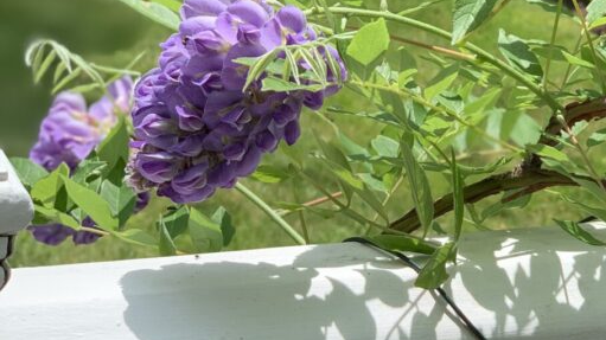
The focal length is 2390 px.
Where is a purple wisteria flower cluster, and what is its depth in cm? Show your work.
Location: (218, 92)
Endpoints: (159, 192), (274, 2)
Size in the image = √((274 - 159)² + (192 - 2)²) = 222 px
True size ≈ 8.7 cm
Distance = focal length · true size / size in the image = 2390 · 8.7 / 222 = 93.7 cm
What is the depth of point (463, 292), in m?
0.98
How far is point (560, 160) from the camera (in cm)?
97.6
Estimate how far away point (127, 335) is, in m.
0.92
